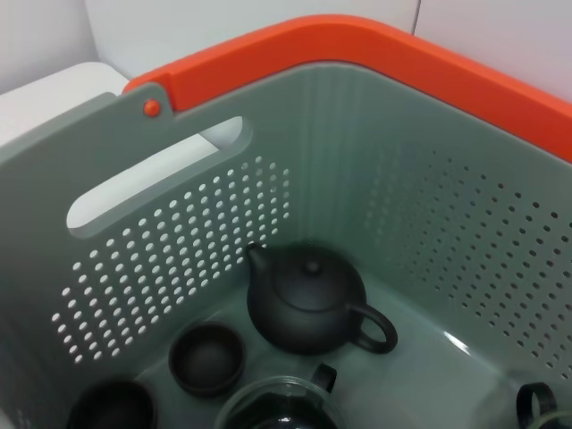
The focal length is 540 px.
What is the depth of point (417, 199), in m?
0.337
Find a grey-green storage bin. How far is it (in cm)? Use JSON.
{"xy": [386, 149], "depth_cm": 33.0}
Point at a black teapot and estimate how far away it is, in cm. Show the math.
Location: (308, 307)
Edges: (322, 248), (322, 352)
Span in the image = 352 − 248 = 104 px
Real span ≈ 6.9 cm
Distance from the camera = focal length × real span ÷ span in the image = 540 × 6.9 ÷ 104 = 35.8 cm
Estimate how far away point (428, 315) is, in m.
0.393
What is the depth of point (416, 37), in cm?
29.2
